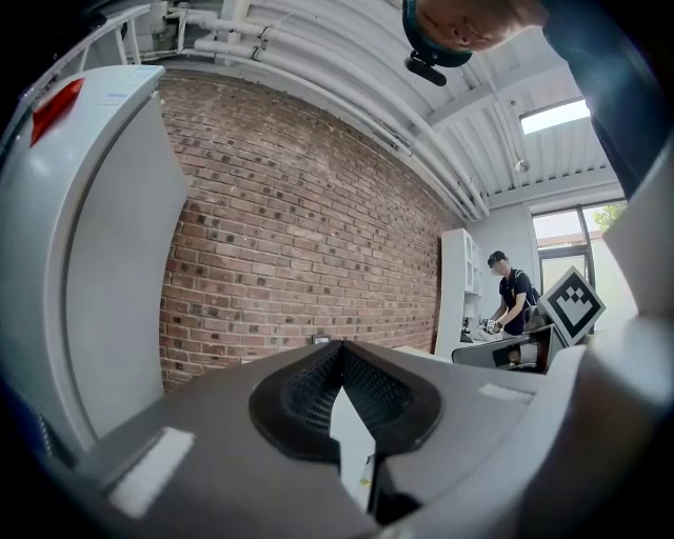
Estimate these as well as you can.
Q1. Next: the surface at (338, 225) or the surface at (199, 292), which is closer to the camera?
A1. the surface at (199, 292)

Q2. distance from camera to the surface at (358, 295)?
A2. about 0.994 m

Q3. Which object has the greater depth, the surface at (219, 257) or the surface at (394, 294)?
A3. the surface at (394, 294)

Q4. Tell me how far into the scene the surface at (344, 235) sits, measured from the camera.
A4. about 0.972 m

